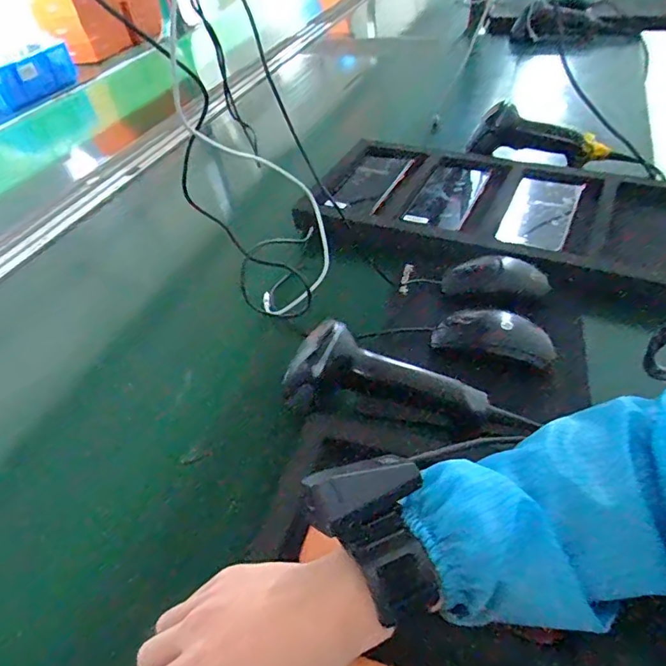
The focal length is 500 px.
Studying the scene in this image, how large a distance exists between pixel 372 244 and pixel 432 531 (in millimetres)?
386

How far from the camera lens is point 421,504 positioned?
0.299m

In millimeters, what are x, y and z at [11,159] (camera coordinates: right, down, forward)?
(-816, -441, 1260)

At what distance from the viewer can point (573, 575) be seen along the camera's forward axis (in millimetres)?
264

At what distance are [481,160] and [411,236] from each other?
194 mm

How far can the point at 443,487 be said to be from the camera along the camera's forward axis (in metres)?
0.302

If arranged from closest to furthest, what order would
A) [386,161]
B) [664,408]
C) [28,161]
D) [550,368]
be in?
1. [664,408]
2. [550,368]
3. [386,161]
4. [28,161]

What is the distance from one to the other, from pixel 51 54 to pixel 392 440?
1323 mm

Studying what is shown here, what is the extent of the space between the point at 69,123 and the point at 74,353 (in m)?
0.881

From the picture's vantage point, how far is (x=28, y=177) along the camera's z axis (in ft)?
4.202

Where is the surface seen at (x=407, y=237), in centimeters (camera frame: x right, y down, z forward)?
(8.9, -11.4, 59.3)

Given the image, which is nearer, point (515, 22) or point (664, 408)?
point (664, 408)

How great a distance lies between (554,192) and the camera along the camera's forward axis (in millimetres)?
637

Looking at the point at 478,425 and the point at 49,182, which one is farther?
the point at 49,182

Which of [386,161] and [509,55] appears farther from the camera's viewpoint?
[509,55]

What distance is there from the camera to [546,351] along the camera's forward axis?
1.515 ft

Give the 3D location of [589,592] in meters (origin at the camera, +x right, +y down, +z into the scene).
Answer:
(0.135, 0.137, 0.262)

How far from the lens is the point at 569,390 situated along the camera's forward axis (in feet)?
1.482

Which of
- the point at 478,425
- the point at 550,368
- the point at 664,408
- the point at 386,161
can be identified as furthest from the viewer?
the point at 386,161

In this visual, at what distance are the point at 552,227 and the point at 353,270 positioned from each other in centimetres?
24.6

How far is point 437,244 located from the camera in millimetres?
573

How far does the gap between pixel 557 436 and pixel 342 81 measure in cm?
155.6

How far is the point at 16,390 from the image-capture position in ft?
2.118
